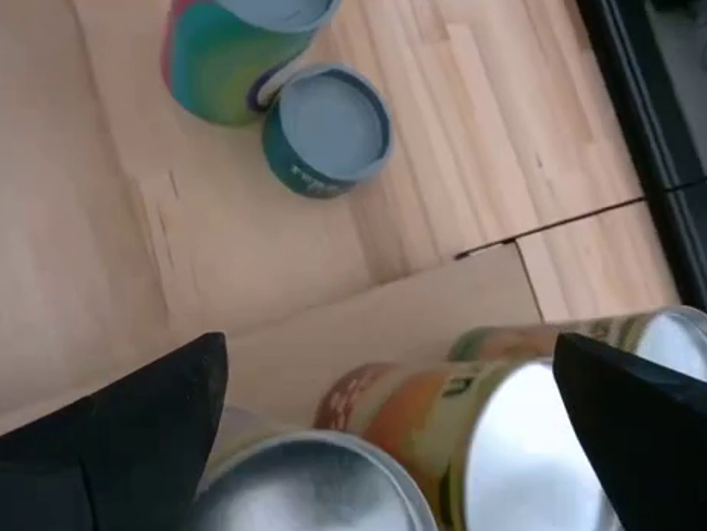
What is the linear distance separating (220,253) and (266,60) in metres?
0.095

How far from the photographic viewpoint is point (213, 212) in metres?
0.251

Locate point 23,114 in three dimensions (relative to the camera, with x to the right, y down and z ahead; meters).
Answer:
(-0.148, -0.068, 0.221)

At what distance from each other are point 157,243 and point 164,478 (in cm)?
17.7

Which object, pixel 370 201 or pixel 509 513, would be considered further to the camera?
pixel 370 201

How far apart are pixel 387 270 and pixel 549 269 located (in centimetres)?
13.5

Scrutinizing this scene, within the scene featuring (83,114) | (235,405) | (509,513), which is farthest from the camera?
(83,114)

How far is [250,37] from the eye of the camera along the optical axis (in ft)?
0.635

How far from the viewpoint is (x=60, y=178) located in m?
0.222

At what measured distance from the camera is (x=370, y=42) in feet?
1.043

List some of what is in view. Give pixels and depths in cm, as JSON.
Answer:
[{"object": "teal can", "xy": [327, 132], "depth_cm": 25.8}]

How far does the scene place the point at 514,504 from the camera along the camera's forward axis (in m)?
0.130

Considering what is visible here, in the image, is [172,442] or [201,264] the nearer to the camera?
[172,442]

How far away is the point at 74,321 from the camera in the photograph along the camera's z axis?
0.702ft

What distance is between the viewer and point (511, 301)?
26.9cm

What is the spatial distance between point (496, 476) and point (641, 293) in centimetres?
32.9

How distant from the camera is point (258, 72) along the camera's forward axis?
21.8cm

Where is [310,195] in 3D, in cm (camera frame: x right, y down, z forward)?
(-2.4, -3.9, 27.5)
